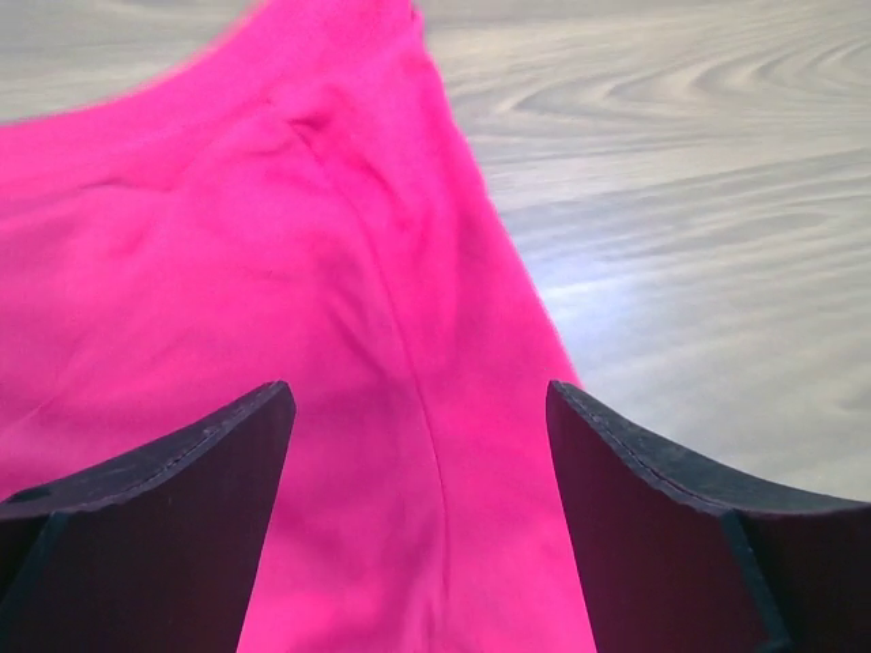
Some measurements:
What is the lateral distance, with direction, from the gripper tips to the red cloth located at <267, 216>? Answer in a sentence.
The arm's lateral step to align the jaws with the red cloth located at <267, 216> is 5.8 cm left.
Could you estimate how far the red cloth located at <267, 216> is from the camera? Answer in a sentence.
Measured from the camera, the red cloth located at <267, 216> is 19.9 cm away.
